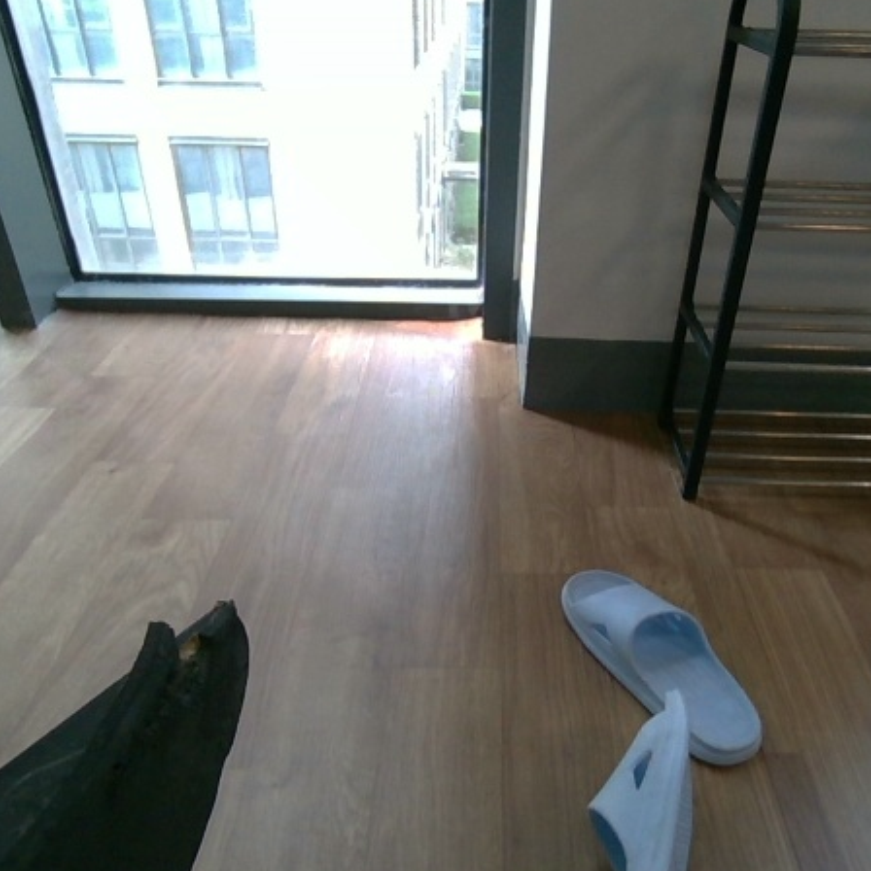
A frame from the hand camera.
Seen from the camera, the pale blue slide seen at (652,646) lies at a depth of 71.9 cm.
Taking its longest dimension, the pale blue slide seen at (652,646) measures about 24.1 cm.
